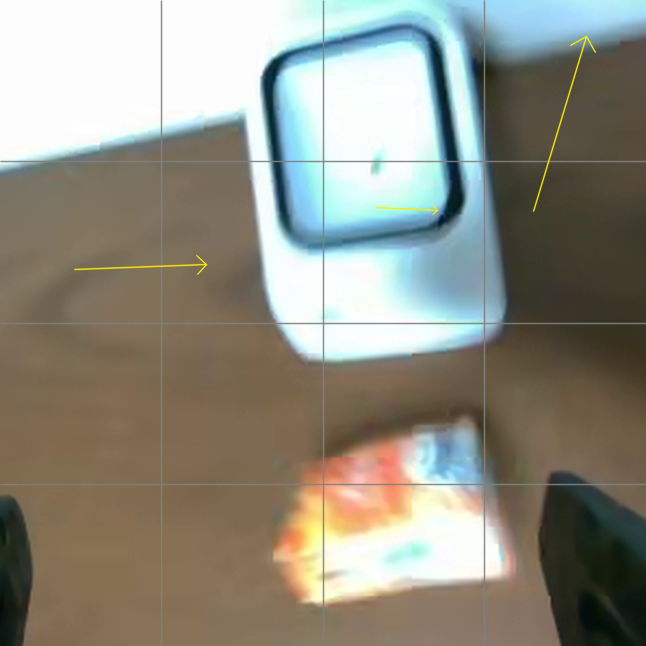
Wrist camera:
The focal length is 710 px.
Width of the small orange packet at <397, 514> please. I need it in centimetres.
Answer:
6
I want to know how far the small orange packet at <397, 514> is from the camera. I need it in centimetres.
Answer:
28
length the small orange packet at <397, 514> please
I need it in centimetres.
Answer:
9
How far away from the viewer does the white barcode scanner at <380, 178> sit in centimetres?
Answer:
27
